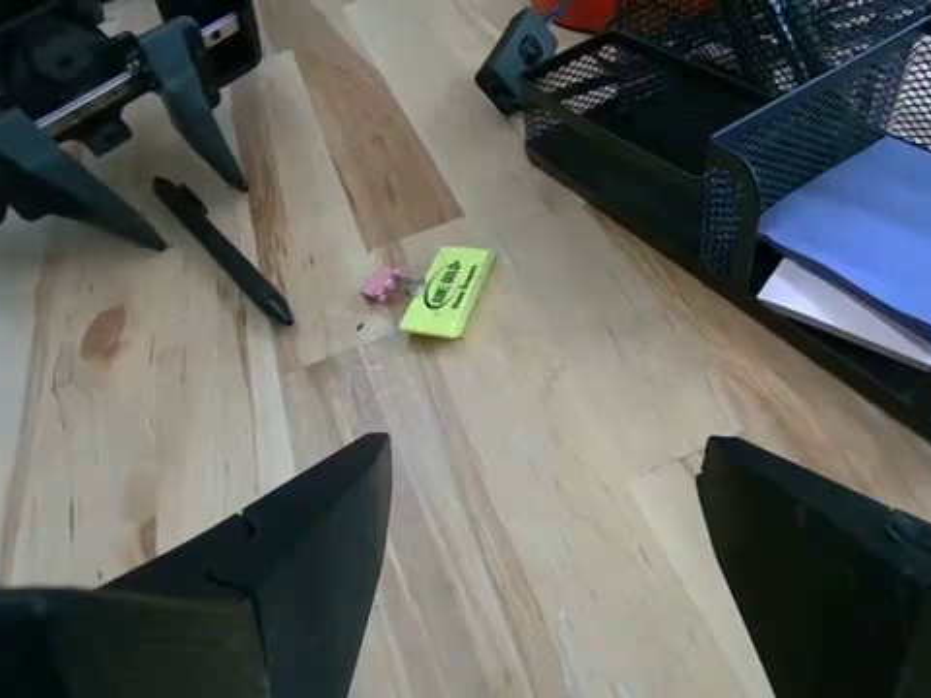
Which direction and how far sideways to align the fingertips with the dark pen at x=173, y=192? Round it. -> From here, 6 in to the left.
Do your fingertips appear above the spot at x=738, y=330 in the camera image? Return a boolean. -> False.
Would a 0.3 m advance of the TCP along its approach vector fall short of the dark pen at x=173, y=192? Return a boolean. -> False
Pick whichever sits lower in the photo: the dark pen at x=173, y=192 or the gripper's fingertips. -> The gripper's fingertips are lower in the photo.
